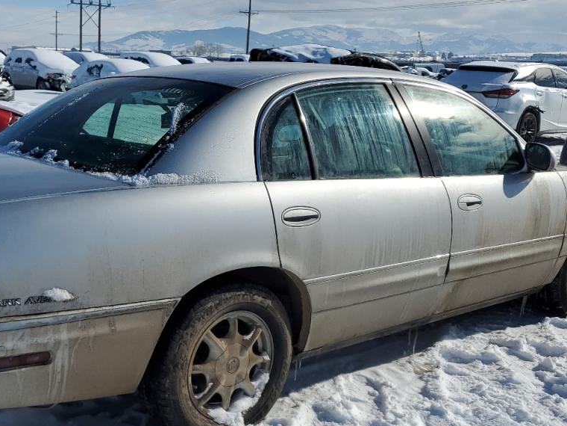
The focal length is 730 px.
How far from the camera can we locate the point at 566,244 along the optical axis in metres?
4.68

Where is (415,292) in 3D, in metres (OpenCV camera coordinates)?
(0.65, 0.40, 3.67)

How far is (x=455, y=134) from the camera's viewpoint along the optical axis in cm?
403

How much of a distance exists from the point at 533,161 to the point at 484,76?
33.4ft

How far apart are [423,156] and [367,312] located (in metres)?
0.86

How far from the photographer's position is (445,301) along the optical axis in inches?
154

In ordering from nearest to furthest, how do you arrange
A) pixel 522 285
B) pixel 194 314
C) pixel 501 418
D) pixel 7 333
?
1. pixel 7 333
2. pixel 194 314
3. pixel 501 418
4. pixel 522 285

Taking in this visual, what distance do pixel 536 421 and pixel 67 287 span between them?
89.2 inches

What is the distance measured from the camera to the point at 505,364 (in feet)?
13.3

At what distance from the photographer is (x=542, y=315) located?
4.92m

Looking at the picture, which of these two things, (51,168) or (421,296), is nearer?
(51,168)

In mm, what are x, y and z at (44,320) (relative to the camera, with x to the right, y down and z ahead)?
(-793, 357, 2332)

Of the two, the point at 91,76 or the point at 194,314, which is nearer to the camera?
the point at 194,314

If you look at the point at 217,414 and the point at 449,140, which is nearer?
the point at 217,414

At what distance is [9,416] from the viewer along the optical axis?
9.83ft

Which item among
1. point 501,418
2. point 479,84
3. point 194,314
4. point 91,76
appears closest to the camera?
point 194,314

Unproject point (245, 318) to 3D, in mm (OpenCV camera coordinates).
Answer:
(-154, 431, 2942)

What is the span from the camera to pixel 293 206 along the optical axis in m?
3.02

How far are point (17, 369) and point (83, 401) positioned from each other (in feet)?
3.19

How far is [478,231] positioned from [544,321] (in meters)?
1.24

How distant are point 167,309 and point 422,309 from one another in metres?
1.62

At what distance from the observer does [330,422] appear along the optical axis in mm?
3225

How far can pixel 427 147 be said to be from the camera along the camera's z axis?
3.80m
